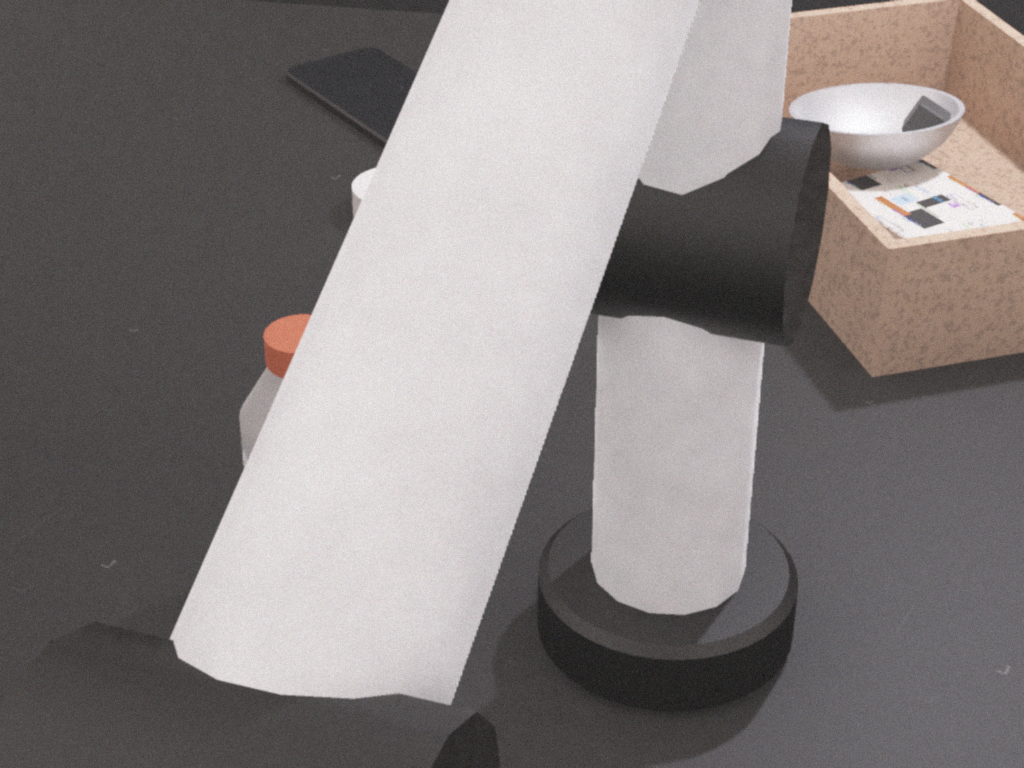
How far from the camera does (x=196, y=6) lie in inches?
54.40

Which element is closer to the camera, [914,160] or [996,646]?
[996,646]

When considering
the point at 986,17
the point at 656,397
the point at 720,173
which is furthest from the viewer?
the point at 986,17

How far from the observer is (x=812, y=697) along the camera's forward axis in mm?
749

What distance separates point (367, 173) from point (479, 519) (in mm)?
719

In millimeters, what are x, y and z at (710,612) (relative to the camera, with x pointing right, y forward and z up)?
(80, 740, -92)

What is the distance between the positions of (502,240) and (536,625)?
383 millimetres

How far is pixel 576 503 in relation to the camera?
860mm

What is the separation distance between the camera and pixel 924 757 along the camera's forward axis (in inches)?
28.36

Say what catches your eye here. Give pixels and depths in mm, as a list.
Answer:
- cube (925, 115): 1073 mm

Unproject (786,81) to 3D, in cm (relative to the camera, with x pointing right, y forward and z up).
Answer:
(17.6, 118.6, 19.4)

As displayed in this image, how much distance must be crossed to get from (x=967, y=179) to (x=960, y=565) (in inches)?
15.06

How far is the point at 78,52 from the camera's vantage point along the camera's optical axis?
1.31 metres

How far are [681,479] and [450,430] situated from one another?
307 millimetres

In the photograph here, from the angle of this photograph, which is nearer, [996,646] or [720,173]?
[720,173]

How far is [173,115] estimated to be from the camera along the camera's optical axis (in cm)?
122.0

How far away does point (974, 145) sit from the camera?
117.3cm

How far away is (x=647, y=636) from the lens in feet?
2.39
